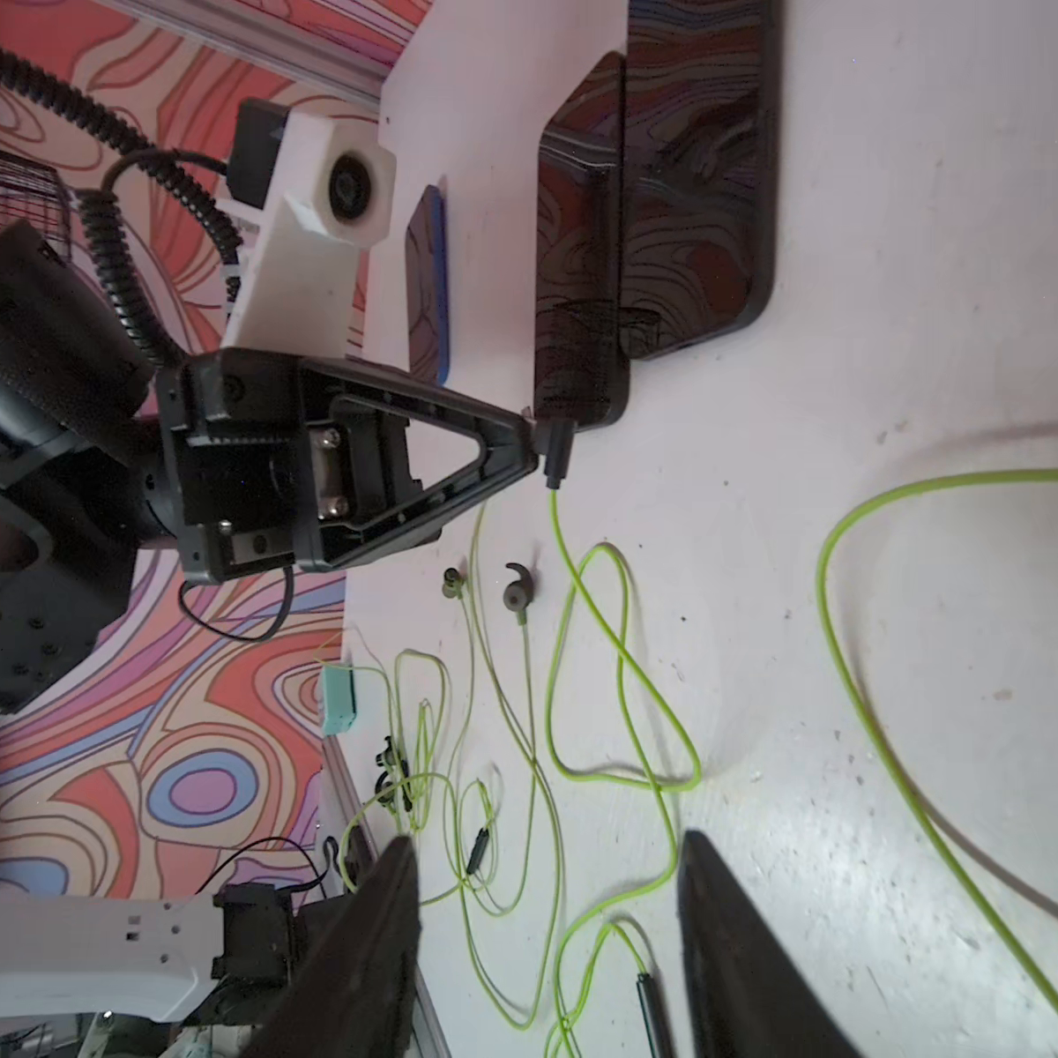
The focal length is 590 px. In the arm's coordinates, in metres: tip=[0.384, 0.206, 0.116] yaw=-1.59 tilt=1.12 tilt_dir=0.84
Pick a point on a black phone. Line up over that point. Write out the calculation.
Black phone: pixel (579, 275)
Spot straight below the gripper: (907, 782)
Error right in the picture ≈ -0.128 m
Error up in the picture ≈ 0.192 m
Picture right, in the arm's axes = (cos(yaw), sin(yaw)) = (cos(-1.59), sin(-1.59)) = (-0.019, -1.000)
Picture up, in the arm's axes = (-sin(yaw), cos(yaw)) = (1.000, -0.019)
Move = error right * picture right + error up * picture up = -0.128 * (-0.019, -1.000) + 0.192 * (1.000, -0.019) = (0.194, 0.124) m
New position = tip + move = (0.384, 0.206) + (0.194, 0.124) = (0.578, 0.330) m
Length of the move = sqrt(0.194^2 + 0.124^2) = 0.230 m
Lined up before the move (within 0.02 m)? 0.230 >= 0.02, so no
